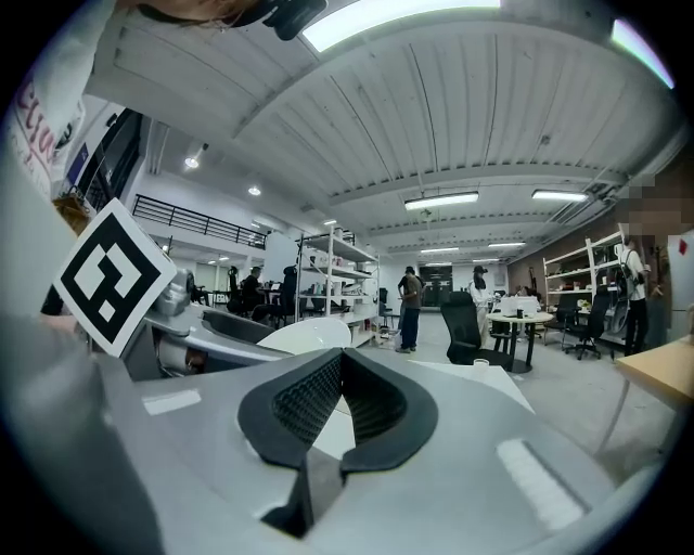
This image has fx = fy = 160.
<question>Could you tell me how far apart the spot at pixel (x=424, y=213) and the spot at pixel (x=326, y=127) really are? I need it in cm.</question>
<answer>My estimate is 157.0 cm.</answer>
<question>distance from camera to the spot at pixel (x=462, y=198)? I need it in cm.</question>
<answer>About 153.3 cm from the camera.</answer>
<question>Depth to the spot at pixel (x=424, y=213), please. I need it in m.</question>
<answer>Maybe 2.018 m.</answer>
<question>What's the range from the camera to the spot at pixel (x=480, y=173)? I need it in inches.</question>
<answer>The spot at pixel (x=480, y=173) sits about 49.9 in away.</answer>
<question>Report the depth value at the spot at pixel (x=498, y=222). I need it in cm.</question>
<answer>221.7 cm.</answer>
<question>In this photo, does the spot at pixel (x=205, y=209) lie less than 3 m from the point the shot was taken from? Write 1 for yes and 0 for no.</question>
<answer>0</answer>
